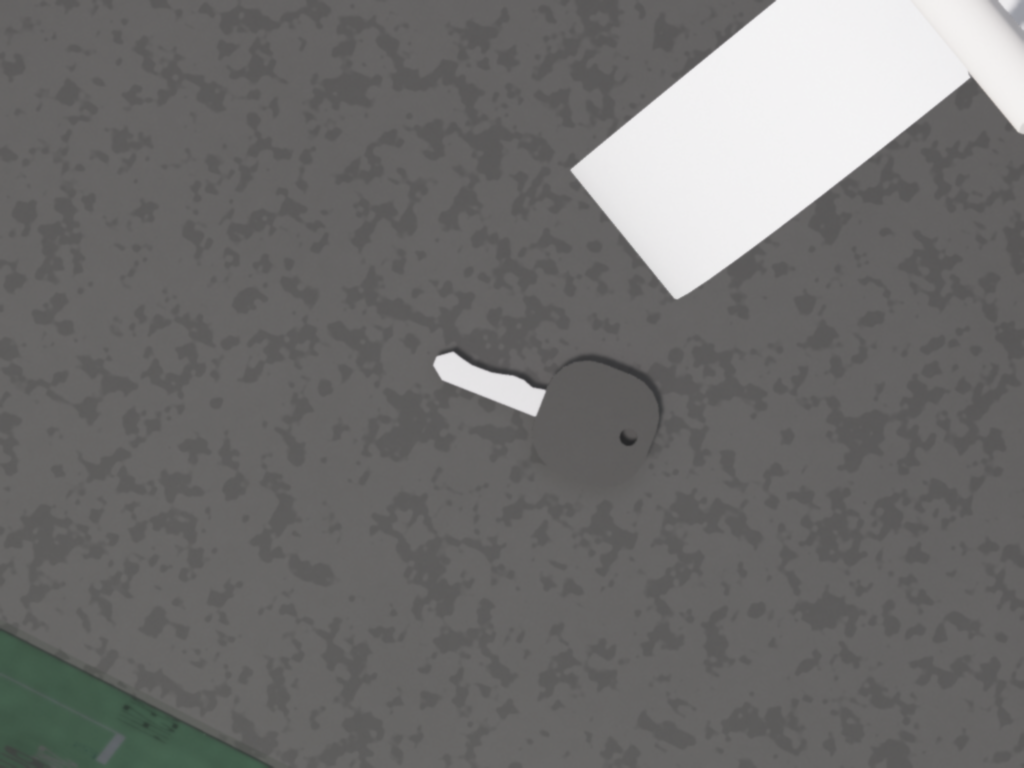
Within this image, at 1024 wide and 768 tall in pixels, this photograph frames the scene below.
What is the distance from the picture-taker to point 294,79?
1006 mm

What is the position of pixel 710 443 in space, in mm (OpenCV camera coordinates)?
(45, 13, 1008)

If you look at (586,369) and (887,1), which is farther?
(586,369)

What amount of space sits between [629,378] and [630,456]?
1.7 centimetres

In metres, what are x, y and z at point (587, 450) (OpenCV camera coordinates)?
(0.017, 0.015, 1.005)

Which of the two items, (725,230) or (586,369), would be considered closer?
(725,230)

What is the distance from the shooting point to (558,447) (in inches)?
39.55

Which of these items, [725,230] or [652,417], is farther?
[652,417]

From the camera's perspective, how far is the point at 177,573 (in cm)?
100.9

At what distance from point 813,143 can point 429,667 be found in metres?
0.424

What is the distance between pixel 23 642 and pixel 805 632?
0.889 metres

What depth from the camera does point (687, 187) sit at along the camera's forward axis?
61.6cm

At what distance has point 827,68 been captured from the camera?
1.960 feet

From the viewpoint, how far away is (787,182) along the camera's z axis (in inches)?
23.84

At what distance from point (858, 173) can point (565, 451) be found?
0.298 feet

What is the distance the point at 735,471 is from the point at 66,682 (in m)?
0.836

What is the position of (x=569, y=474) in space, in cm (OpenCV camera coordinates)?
(1.3, 2.0, 100.5)

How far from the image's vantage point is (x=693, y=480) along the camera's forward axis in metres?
1.009

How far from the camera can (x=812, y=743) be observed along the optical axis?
101.1cm

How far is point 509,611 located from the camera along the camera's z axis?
1.010m

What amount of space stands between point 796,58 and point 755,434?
16.30 inches
